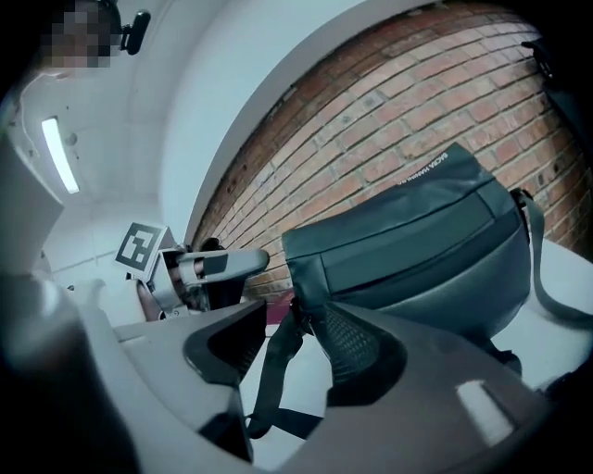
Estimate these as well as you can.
Prompt: The surface at (193, 194) to the bag at (418, 242), how far, in cm? Leave out the unit.
Response: 97

Prompt: Looking at this photo, is the surface at (274, 225) farther from the camera than the bag at (418, 242)? Yes or no?
Response: Yes.

Prompt: Looking from the camera, how much further away is the surface at (324, 186) than the surface at (402, 222), in cm? Leave out the unit.
Response: 29

Prompt: Would you say the surface at (375, 277) or the surface at (269, 236) is farther from the camera?
Response: surface at (269, 236)

